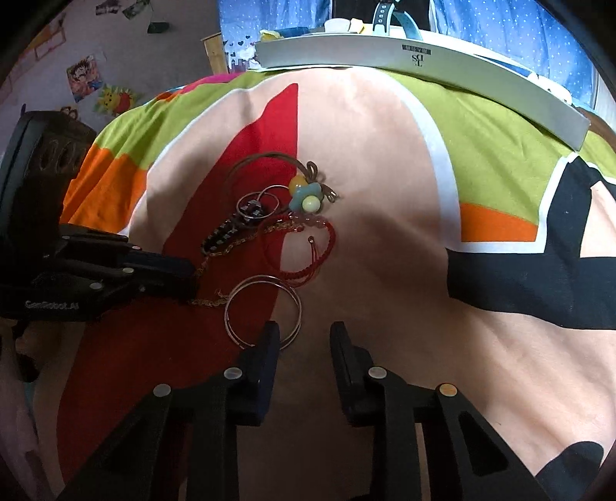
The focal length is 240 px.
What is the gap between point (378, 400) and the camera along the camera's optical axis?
67mm

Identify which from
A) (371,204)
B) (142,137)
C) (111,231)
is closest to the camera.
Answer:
(371,204)

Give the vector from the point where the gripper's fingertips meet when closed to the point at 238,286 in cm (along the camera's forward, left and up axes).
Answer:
(1.2, 4.1, 2.5)

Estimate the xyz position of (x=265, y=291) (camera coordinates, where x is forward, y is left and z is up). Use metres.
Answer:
(0.137, 0.022, -0.014)

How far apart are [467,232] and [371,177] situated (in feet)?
0.224

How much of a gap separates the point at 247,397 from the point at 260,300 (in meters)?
0.072

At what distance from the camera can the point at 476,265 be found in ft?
0.320

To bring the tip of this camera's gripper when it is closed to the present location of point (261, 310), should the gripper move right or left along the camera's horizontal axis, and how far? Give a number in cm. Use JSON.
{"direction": "left", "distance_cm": 2.5}

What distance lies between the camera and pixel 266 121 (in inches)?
6.70

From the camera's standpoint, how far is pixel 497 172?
0.318ft

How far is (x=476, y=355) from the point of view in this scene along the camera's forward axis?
3.25 inches

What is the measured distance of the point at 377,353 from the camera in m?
0.101

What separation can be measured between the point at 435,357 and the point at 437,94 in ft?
0.597

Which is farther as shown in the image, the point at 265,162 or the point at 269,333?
the point at 265,162

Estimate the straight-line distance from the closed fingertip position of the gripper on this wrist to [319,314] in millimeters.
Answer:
16

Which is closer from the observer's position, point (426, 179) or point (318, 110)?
point (426, 179)

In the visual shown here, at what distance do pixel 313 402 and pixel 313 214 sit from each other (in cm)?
11.0

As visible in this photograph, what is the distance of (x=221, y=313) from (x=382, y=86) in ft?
0.668

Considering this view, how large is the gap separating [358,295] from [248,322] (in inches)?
2.48

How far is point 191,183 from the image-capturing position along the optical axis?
170 mm

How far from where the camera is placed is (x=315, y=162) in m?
0.157

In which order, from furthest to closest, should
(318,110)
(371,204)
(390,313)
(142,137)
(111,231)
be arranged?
(142,137), (111,231), (318,110), (371,204), (390,313)

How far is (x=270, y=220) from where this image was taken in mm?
156

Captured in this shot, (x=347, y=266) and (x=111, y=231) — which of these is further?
(x=111, y=231)

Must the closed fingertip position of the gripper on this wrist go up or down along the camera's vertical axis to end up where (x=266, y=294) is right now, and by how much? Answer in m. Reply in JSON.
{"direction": "up", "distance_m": 0.021}

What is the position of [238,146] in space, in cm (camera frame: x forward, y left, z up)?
(16.9, 5.3, 9.9)

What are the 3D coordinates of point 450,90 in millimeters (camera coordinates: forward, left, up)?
(126, -122, 148)
